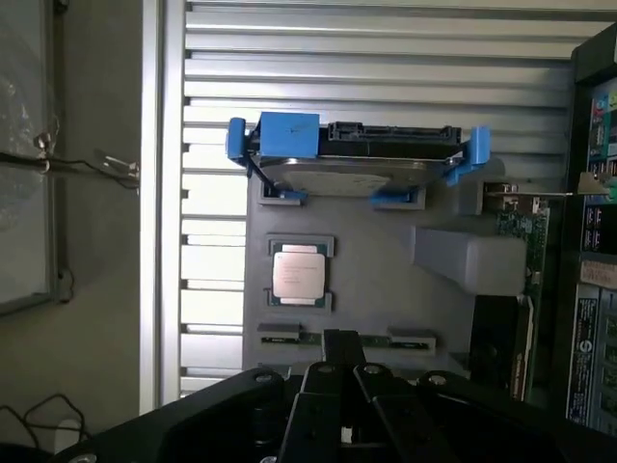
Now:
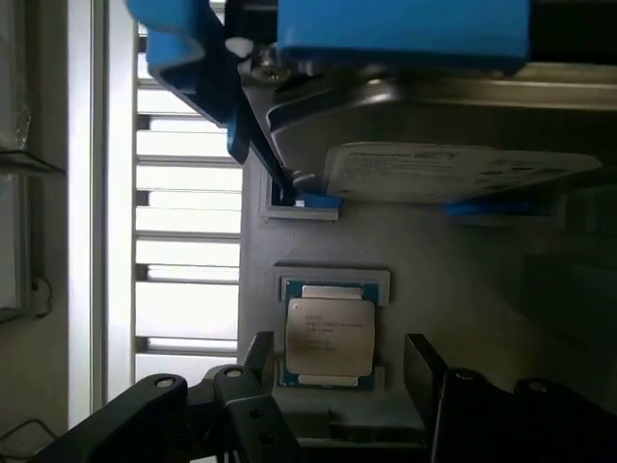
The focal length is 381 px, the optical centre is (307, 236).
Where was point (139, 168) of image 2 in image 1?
[184, 175]
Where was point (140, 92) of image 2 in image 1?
[184, 129]
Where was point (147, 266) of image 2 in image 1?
[188, 236]
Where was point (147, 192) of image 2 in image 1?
[188, 190]
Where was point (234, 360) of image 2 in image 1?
[242, 293]
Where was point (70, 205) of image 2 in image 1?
[142, 198]
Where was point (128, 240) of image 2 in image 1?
[177, 220]
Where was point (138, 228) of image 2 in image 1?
[183, 212]
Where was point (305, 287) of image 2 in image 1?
[284, 246]
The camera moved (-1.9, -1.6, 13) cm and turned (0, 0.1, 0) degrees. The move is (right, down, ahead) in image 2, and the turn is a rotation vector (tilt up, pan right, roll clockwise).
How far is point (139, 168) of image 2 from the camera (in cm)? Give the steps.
In image 1: (184, 175)
Lens distortion: small
Corrected for the turn = (184, 175) rotated by (0, -0.1, 0) degrees = (183, 175)
Parallax in x = 183 - 139 = 44 px
Pixels from centre = 183 - 307 = -124 px
Depth = (focal length * move right - pixels from centre * move ahead) / parallax = (381 * (-1.9) - (-124) * 13) / 44 = (-723.9 - (-1612)) / 44 = 888.1 / 44 = 20.2 cm
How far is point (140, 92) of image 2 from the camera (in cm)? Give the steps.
In image 1: (184, 129)
Lens distortion: small
Corrected for the turn = (184, 129) rotated by (0, -0.1, 0) degrees = (183, 129)
Parallax in x = 183 - 140 = 43 px
Pixels from centre = 183 - 307 = -124 px
Depth = (focal length * move right - pixels from centre * move ahead) / parallax = (381 * (-1.9) - (-124) * 13) / 43 = (-723.9 - (-1612)) / 43 = 888.1 / 43 = 20.7 cm
